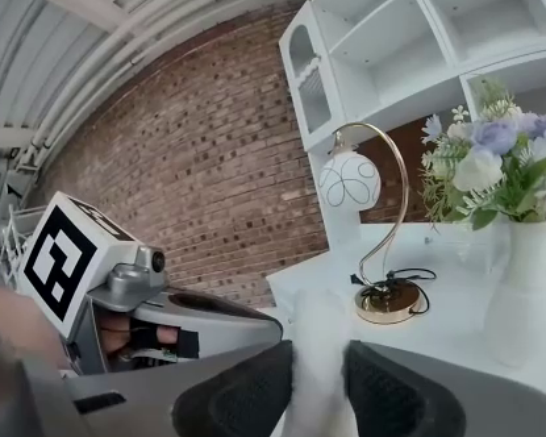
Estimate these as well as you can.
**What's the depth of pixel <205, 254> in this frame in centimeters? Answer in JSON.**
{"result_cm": 148.2}

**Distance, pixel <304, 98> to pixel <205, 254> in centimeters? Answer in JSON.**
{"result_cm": 120.3}

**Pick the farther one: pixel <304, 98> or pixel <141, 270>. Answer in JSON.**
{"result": "pixel <304, 98>"}

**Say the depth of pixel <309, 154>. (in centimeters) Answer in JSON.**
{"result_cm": 94.1}

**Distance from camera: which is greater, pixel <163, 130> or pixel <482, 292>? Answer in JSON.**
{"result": "pixel <163, 130>"}

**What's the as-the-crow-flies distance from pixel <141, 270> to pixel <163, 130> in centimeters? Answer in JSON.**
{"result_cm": 167.3}

